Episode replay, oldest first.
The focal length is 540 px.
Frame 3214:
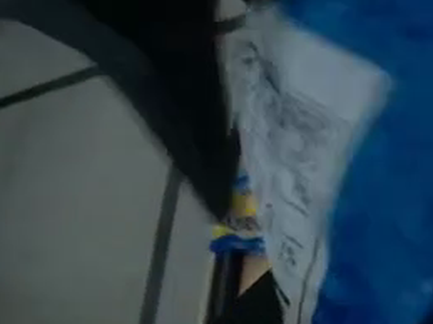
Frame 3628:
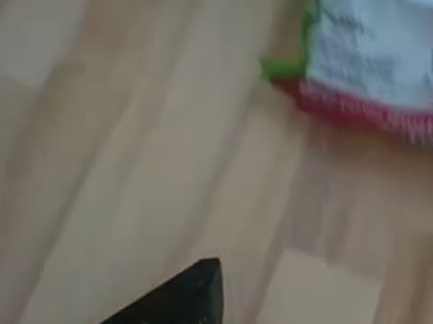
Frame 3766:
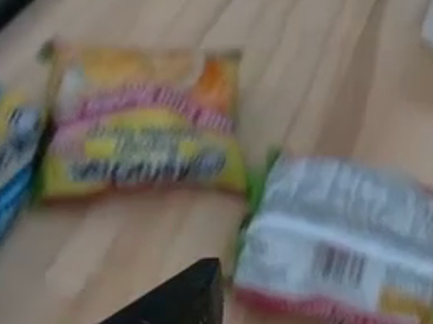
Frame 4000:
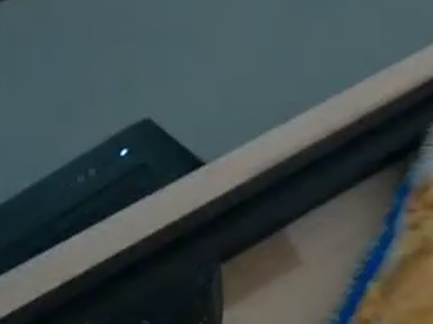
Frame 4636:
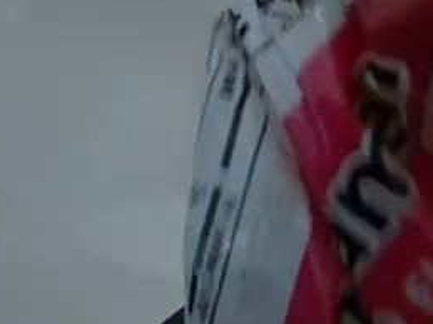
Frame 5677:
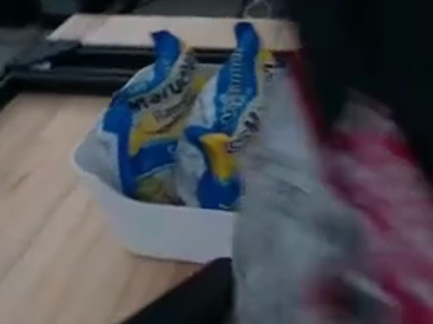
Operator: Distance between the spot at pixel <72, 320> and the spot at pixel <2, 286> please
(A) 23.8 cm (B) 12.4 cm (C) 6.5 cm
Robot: C
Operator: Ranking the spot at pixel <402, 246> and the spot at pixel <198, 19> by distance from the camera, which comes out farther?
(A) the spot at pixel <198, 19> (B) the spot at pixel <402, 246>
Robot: A
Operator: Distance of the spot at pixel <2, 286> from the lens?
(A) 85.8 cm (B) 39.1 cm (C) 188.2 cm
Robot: B
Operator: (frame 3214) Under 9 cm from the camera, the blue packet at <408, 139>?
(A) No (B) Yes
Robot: B
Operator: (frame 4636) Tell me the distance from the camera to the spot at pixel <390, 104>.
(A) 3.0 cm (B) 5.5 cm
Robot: B
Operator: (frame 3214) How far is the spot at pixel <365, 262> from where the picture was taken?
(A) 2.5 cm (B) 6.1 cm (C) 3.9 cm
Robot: B
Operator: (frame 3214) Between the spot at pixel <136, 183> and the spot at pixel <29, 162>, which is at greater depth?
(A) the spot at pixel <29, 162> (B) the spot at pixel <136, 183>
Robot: A
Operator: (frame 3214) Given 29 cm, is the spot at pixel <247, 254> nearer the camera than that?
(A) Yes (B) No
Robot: B
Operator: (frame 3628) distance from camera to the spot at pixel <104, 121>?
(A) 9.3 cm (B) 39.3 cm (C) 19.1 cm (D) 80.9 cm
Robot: C
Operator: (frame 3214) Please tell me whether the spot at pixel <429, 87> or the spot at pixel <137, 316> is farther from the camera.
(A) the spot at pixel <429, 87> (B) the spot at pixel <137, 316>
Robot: B
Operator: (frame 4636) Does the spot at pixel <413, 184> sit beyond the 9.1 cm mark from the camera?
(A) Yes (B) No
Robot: B
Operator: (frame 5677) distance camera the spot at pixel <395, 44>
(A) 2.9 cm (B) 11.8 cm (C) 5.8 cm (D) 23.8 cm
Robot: C
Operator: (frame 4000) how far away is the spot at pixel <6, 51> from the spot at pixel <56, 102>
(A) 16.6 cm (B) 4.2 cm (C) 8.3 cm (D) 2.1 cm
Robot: A
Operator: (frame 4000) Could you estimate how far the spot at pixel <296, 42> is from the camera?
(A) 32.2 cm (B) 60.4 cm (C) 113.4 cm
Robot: C
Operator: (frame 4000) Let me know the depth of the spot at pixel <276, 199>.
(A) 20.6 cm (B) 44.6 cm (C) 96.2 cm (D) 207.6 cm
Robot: A
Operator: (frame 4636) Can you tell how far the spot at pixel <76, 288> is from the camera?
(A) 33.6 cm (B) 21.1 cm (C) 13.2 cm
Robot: B
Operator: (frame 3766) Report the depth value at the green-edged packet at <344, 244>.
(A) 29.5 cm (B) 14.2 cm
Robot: A
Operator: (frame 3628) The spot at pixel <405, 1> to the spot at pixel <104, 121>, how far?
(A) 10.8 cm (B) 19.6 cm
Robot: A
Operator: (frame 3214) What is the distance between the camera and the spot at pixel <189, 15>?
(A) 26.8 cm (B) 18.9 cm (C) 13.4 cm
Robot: C
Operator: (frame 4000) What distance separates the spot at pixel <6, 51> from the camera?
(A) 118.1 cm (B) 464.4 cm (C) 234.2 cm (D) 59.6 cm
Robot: A
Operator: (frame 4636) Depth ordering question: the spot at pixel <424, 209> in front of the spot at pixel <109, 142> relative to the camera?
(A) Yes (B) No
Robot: A
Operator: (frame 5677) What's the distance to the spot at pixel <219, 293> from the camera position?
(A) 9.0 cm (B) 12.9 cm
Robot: A
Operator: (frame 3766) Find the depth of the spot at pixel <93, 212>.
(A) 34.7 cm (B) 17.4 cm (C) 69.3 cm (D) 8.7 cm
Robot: A
